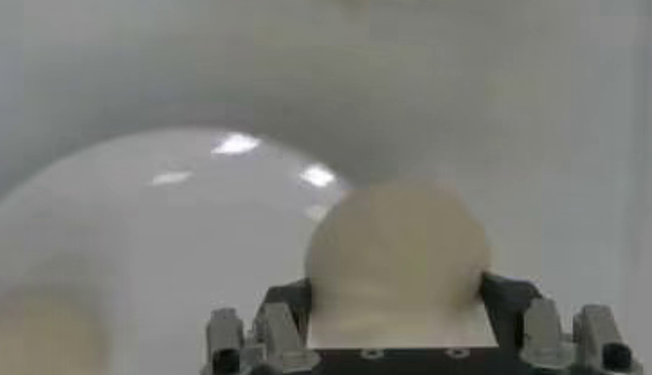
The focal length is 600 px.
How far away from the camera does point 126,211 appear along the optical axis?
0.376 m

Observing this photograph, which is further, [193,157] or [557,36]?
[557,36]

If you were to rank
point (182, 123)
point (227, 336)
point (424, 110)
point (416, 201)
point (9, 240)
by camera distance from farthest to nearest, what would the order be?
point (424, 110) > point (182, 123) > point (9, 240) > point (416, 201) > point (227, 336)

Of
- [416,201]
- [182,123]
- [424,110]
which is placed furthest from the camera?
[424,110]

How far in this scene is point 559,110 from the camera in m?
0.477

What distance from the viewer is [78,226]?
14.45 inches

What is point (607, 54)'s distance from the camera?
1.607ft

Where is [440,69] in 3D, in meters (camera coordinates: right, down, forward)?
(0.088, -0.090, 0.446)

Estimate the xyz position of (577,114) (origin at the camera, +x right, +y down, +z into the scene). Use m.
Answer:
(0.213, -0.061, 0.483)

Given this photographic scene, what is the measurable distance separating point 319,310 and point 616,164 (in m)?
0.381

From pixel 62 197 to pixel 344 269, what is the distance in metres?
0.211

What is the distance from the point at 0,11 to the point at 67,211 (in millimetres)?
127

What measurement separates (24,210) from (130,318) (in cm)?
9.2

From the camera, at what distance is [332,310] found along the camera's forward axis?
21.8cm

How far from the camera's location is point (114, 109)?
384 millimetres

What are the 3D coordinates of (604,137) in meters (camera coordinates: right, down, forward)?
(0.240, -0.042, 0.491)

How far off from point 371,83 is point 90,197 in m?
0.203

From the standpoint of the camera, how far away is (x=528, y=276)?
474 mm

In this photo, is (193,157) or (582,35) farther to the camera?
(582,35)

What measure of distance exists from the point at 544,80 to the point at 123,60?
32.1 centimetres

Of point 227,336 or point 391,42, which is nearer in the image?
point 227,336

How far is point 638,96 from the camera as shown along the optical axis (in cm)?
50.0

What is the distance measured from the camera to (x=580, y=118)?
1.588 ft
